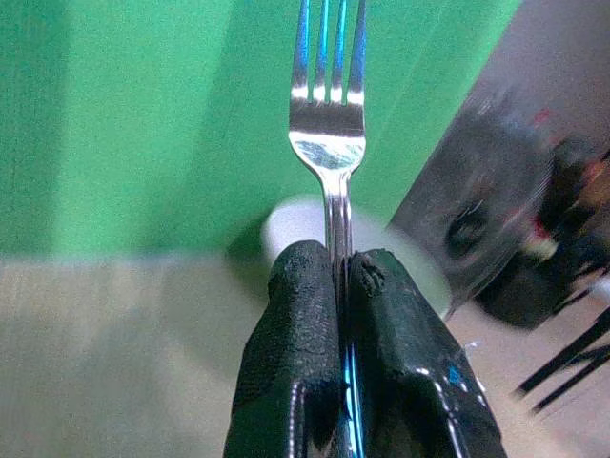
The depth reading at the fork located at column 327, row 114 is 12 centimeters.
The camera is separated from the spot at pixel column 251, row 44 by 24 centimeters.
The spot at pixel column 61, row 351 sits 23 centimeters from the camera.
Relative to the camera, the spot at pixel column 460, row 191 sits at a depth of 60 centimeters.
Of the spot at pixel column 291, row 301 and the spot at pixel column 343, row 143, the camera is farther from the spot at pixel column 343, row 143.
